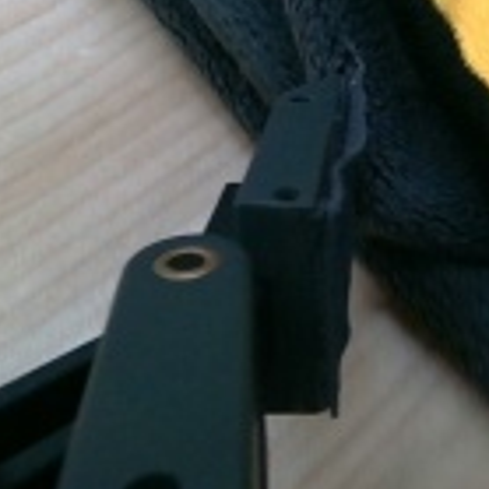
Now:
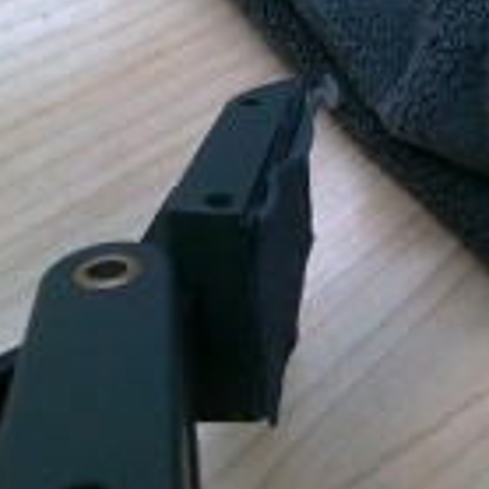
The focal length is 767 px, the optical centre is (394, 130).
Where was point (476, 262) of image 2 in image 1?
[446, 366]
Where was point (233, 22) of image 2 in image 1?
[184, 76]
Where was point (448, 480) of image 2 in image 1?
out of view
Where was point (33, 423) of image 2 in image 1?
on the gripper
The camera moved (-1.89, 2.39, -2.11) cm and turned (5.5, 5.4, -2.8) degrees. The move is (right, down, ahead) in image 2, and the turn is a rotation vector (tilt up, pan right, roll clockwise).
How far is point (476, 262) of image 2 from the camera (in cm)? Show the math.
Match in image 1: (446, 366)
Lens distortion: small
With the camera's turn undone = (446, 366) rotated by (-5.5, -5.4, 2.8) degrees = (360, 450)
Parallax in y = 450 − 262 = 188 px
Pixels from centre = 450 − 130 = 320 px
Depth = (focal length × move down − pixels from centre × move ahead) ÷ parallax = (767 × 2.39 − 320 × (-2.11)) ÷ 188 = (1833.13 − (-675.2)) ÷ 188 = 2508.33 ÷ 188 = 13.3 cm
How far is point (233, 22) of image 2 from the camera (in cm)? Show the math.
Match in image 1: (184, 76)
Lens distortion: small
With the camera's turn undone = (184, 76) rotated by (-5.5, -5.4, 2.8) degrees = (106, 137)
Parallax in x = 106 − 233 = -127 px
Pixels from centre = 106 − 394 = -288 px
Depth = (focal length × move right − pixels from centre × move ahead) ÷ parallax = (767 × (-1.89) − (-288) × (-2.11)) ÷ (-127) = (-1449.63 − 607.68) ÷ (-127) = -2057.31 ÷ (-127) = 16.2 cm
